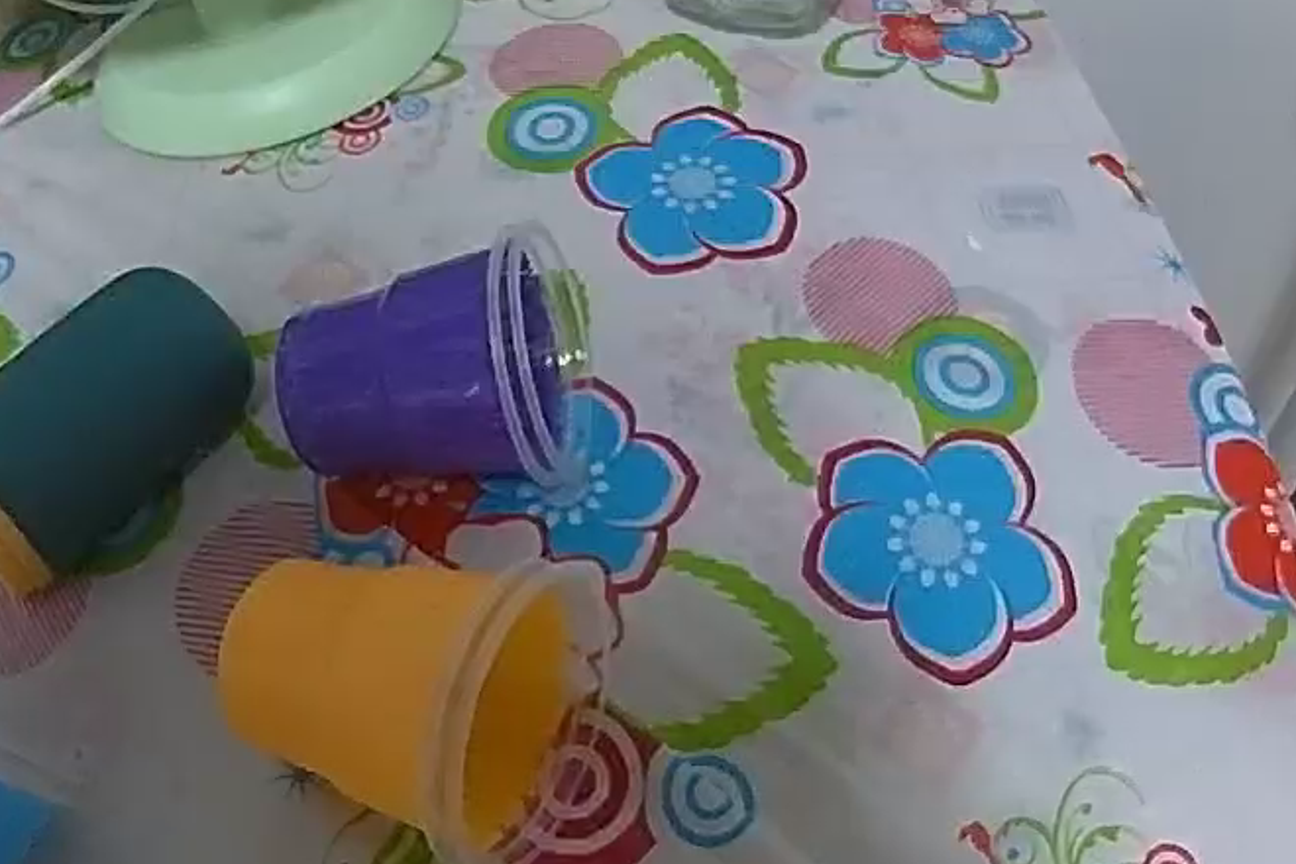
**Is the yellow cup @ (429, 690) wider than a width of 5.7 inches? True or false?**
false

**Toward the purple cup @ (450, 372) in the image: is the yellow cup @ (429, 690) moved up or down?**
up

